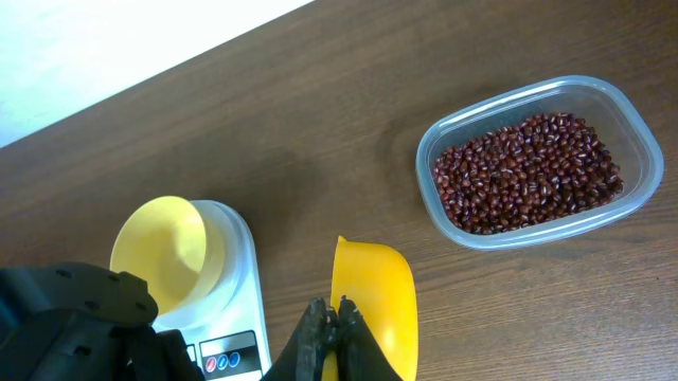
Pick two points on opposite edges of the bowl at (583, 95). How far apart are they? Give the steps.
Physical size ≈ 12.2 cm
Opposite edges: (513, 90), (562, 237)
Apparent size = √((562 − 513)² + (237 − 90)²) = 155 px
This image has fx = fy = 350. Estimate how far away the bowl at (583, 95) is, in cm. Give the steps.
Distance from the camera = focal length × physical size ÷ apparent size = 350 × 12.2 ÷ 155 = 27.5 cm
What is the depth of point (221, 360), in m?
0.35
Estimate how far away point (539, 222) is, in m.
0.27
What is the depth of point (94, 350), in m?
0.15
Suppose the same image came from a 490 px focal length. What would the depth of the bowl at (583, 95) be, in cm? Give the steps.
Distance from the camera = focal length × physical size ÷ apparent size = 490 × 12.2 ÷ 155 = 38.6 cm
